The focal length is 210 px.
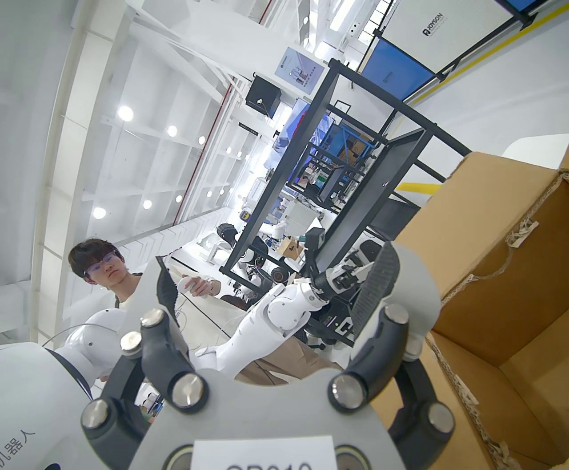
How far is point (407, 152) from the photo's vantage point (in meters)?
0.645

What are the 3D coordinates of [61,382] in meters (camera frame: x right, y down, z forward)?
(-0.313, 0.220, 0.286)

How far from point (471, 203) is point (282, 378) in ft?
2.765

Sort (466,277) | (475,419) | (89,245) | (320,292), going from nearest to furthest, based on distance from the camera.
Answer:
(475,419) < (466,277) < (320,292) < (89,245)

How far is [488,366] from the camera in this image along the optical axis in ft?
0.877

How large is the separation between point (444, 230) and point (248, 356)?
486mm

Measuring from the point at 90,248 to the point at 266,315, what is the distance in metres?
0.831

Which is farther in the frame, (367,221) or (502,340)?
(367,221)

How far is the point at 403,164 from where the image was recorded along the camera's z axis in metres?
0.624

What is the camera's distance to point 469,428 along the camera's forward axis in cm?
15.8

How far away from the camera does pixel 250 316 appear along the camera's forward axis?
1.687 ft

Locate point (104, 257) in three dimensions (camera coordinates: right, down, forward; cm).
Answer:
(-71.1, 10.9, 86.9)

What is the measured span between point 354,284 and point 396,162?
497 millimetres

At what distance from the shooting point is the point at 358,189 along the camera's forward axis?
898mm

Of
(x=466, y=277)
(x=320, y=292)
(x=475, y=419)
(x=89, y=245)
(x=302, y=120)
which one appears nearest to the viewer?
(x=475, y=419)

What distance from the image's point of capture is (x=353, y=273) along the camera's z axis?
40.1 cm

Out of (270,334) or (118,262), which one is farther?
(118,262)

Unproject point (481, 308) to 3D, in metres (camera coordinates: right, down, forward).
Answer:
(0.263, 0.099, 0.256)

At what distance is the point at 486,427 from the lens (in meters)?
0.156

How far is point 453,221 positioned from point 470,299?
108 millimetres

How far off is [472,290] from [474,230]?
7.6cm

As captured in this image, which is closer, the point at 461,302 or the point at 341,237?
the point at 461,302

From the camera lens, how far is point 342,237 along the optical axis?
769 mm
